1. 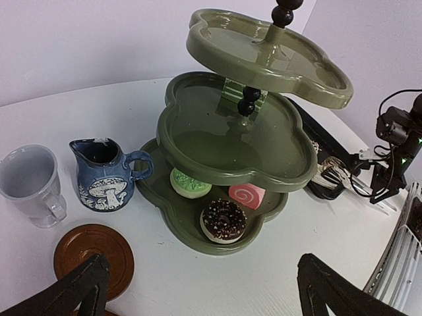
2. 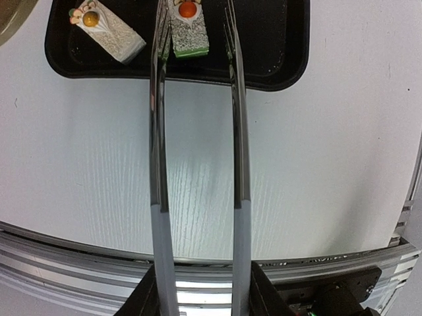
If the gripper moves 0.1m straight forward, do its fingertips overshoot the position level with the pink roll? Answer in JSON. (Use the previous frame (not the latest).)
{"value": false}
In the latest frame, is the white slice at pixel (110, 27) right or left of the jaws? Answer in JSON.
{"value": "left"}
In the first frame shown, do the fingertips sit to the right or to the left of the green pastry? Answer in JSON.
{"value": "right"}
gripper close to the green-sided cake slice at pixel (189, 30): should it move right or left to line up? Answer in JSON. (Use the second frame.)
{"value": "left"}
